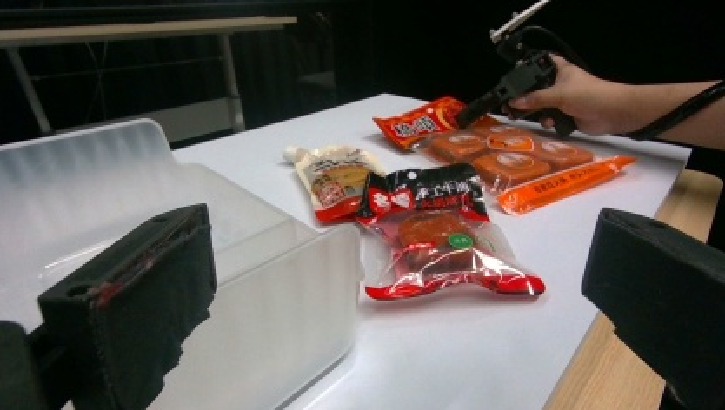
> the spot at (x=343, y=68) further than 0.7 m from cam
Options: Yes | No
Yes
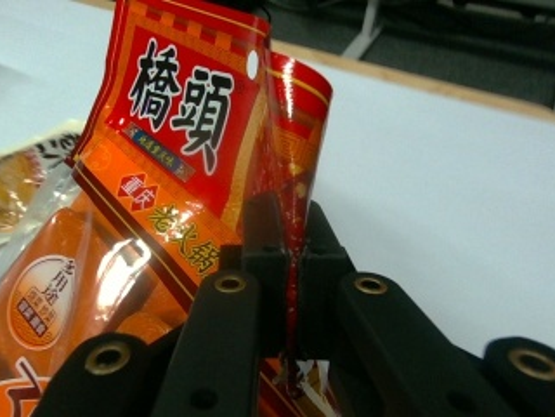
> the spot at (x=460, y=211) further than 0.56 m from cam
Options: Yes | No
No
